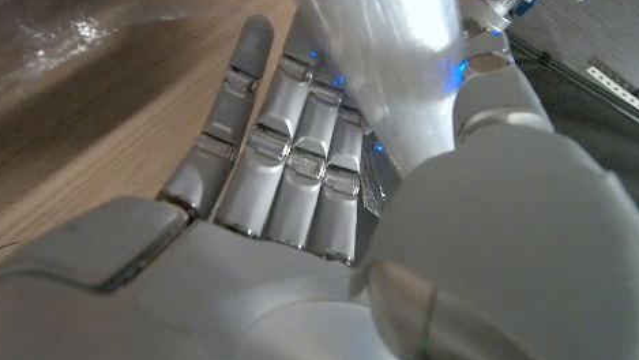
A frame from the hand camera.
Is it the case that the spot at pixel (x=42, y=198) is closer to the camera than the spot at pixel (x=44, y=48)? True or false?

False

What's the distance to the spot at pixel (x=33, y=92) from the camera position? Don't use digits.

Thirteen centimetres

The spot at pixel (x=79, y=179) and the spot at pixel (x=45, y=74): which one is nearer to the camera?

The spot at pixel (x=45, y=74)

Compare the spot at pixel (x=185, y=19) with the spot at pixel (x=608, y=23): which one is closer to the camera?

The spot at pixel (x=185, y=19)

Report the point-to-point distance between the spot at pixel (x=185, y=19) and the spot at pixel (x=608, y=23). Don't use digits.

Two hundred thirty-one centimetres

